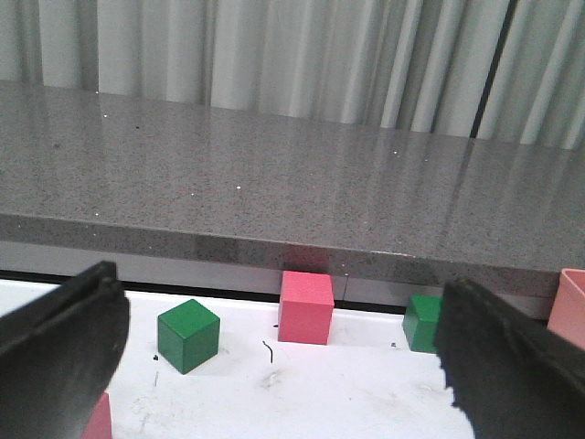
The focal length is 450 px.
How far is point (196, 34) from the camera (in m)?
1.069
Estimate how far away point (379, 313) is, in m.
0.601
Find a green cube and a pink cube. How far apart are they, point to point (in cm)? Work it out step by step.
Green cube: at (187, 326), depth ≈ 46.5 cm
Pink cube: at (305, 310), depth ≈ 51.0 cm
Gap across the image ≈ 12.3 cm
Depth gap = 51.0 - 46.5 = 4.5 cm
Total distance = √(gap across the image² + depth gap²) = √(12.3² + 4.5²) = 13.1 cm
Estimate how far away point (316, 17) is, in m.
1.033
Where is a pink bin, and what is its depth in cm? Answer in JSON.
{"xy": [568, 315], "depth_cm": 54.1}
